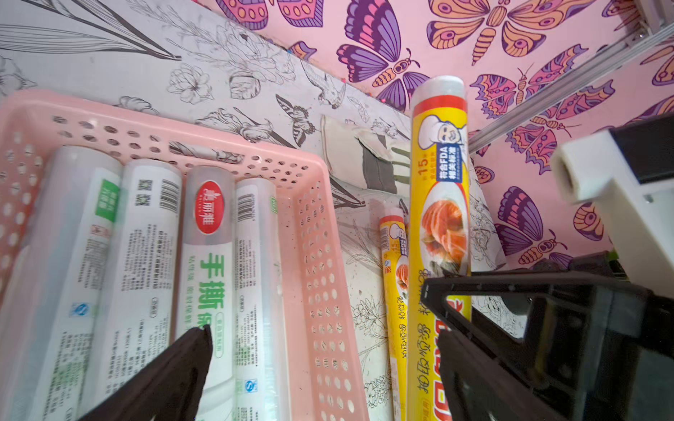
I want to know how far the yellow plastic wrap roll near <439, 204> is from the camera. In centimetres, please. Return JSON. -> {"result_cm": 16.1}
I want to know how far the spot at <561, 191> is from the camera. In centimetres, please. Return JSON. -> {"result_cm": 13.7}
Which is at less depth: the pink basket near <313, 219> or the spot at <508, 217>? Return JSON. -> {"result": "pink basket near <313, 219>"}
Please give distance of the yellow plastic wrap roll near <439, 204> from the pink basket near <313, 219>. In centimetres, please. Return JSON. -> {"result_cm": 16.6}
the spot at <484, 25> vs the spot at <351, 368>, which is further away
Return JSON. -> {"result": "spot at <484, 25>"}
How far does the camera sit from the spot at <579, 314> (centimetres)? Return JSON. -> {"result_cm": 10.6}
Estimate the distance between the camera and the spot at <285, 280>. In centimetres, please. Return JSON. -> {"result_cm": 29.1}
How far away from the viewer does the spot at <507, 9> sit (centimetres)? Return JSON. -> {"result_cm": 47.2}
